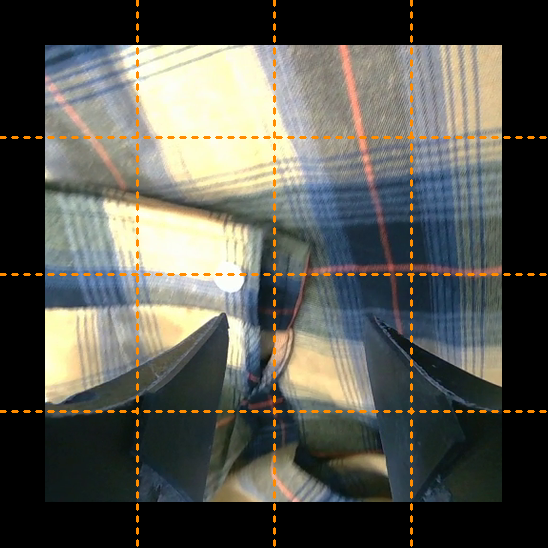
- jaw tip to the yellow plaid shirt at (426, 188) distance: 0.071 metres
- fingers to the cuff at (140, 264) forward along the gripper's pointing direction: 0.023 metres
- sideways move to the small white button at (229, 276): 0.027 metres to the left
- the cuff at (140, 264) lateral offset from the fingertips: 0.064 metres to the left
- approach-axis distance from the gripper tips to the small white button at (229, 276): 0.018 metres
